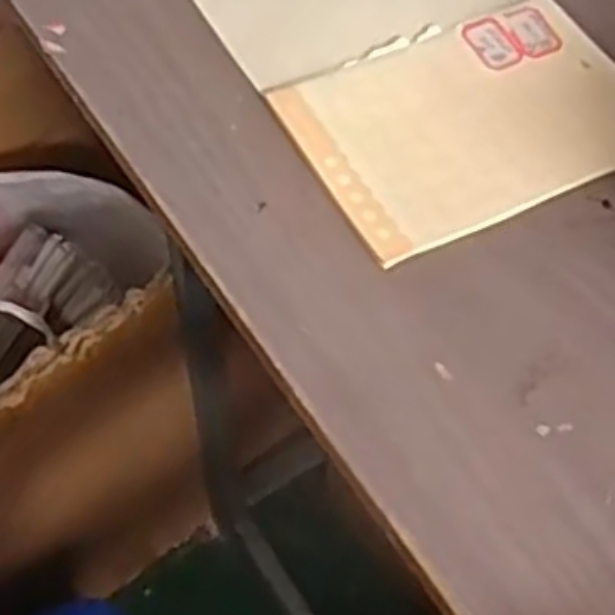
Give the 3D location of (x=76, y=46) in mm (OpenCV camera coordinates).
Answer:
(-126, -144, 578)

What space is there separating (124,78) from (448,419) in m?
0.258

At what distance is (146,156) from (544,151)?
20.4 cm

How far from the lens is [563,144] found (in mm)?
538

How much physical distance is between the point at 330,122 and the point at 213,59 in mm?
79

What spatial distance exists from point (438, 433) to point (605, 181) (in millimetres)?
171

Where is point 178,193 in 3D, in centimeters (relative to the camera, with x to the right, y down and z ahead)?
(-6.3, -5.7, 51.8)

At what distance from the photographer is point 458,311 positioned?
1.588ft

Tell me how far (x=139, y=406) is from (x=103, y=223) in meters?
0.200

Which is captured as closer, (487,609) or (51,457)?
(487,609)

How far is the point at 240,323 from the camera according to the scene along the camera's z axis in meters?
0.482

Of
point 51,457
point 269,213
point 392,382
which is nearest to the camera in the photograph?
point 392,382

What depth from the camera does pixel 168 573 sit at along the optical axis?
1.103 metres

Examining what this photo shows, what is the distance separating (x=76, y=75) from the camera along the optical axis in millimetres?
563

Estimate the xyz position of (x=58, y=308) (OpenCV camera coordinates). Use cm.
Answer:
(-20.9, -0.1, 90.2)

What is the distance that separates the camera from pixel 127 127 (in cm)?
53.9

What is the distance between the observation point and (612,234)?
1.668 feet

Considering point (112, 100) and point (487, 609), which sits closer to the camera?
point (487, 609)

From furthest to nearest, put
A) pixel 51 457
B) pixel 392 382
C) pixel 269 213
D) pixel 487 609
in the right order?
pixel 51 457
pixel 269 213
pixel 392 382
pixel 487 609

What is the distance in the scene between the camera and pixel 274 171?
529 millimetres

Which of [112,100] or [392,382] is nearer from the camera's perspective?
[392,382]

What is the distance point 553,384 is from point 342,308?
0.335 ft

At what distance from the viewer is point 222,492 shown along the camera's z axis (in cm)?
106.3
